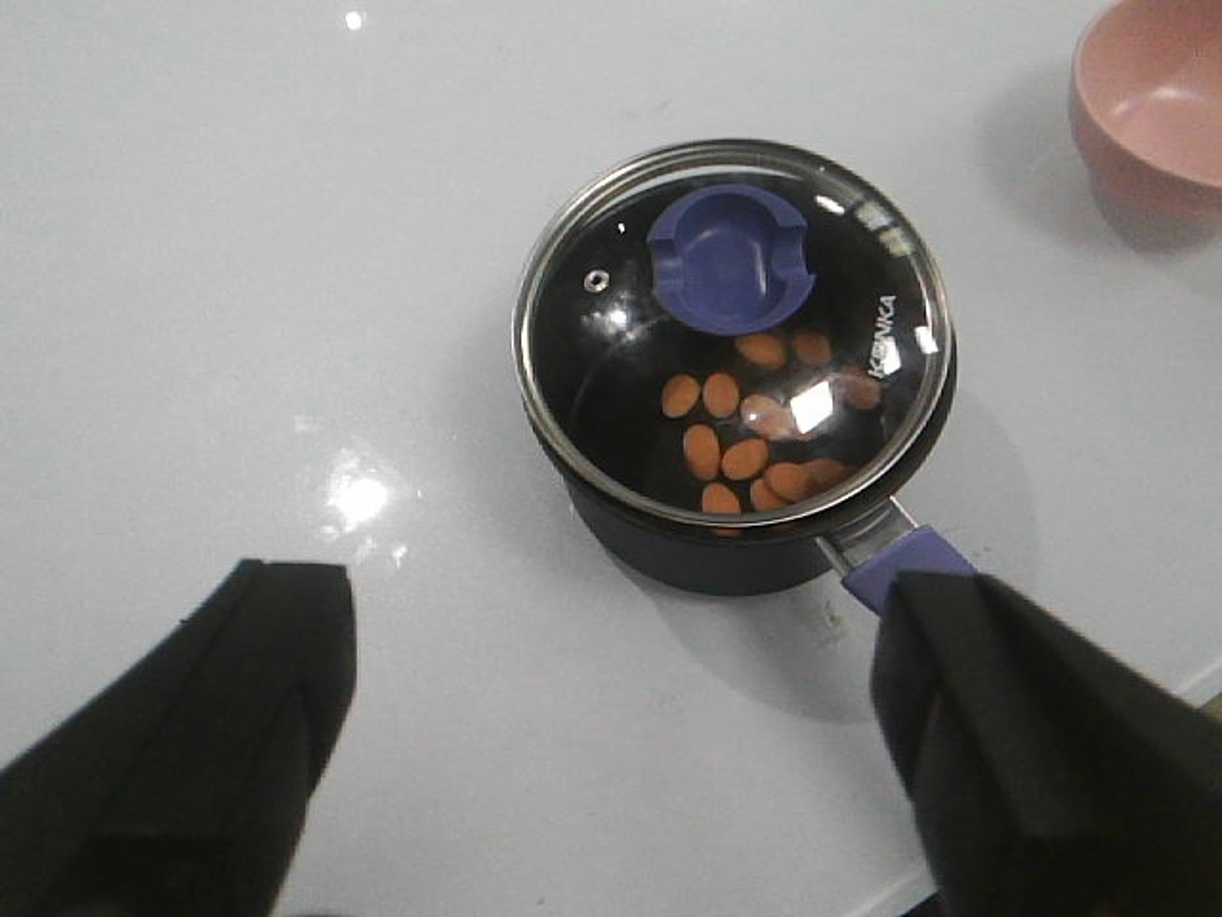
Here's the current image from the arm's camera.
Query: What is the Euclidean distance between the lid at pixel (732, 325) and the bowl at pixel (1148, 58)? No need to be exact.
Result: 0.33 meters
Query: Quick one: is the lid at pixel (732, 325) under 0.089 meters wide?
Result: no
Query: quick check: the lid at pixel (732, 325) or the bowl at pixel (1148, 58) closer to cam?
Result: the lid
